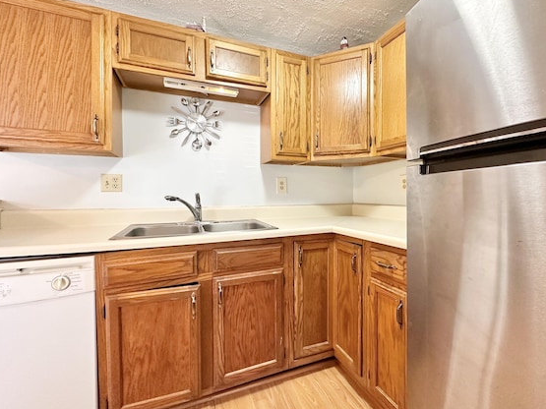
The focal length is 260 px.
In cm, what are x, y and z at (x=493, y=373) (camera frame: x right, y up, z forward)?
(49, -37, 56)

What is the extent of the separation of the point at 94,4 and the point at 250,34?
0.93m

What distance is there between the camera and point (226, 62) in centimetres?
158

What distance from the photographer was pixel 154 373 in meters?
1.28

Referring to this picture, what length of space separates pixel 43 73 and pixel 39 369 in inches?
51.5

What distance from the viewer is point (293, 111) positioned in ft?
5.79

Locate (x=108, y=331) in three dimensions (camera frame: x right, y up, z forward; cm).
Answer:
(-71, -55, 120)

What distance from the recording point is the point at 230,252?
1382mm

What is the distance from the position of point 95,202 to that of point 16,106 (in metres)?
0.61

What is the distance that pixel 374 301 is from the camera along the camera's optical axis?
1269 mm

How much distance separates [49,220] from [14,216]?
0.16 meters

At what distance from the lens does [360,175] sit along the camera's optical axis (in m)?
2.21

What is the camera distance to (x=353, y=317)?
4.67 feet

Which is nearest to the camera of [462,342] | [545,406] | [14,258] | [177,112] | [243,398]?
[545,406]

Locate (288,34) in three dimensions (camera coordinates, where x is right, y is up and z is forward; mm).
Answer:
(118, 1209, 1830)

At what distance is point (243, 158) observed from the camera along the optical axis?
198 centimetres

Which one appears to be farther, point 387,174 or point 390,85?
point 387,174

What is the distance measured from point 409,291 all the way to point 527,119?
560mm

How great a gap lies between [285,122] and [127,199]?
3.75ft

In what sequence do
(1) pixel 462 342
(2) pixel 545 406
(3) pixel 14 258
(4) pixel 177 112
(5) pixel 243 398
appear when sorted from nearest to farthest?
(2) pixel 545 406 < (1) pixel 462 342 < (3) pixel 14 258 < (5) pixel 243 398 < (4) pixel 177 112

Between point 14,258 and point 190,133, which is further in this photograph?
point 190,133

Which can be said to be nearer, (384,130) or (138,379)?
(138,379)

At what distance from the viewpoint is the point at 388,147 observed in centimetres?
149
